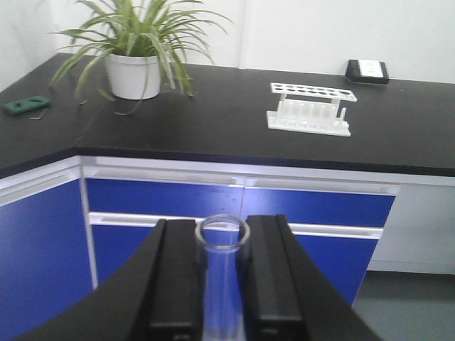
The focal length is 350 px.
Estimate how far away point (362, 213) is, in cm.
93.0
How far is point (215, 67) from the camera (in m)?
1.411
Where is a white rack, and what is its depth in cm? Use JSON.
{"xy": [296, 115], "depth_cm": 95.1}
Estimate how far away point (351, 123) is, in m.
1.007
